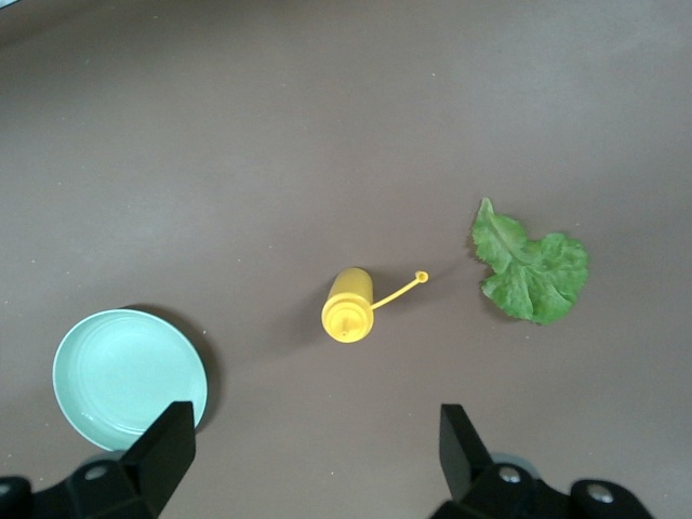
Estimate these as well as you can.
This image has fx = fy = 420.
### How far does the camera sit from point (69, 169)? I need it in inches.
20.1in

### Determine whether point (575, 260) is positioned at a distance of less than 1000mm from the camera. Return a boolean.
true

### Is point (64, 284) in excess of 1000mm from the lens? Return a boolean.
false

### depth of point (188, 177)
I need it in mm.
506mm

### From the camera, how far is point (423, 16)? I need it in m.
0.467m

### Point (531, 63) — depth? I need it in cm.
47.0cm

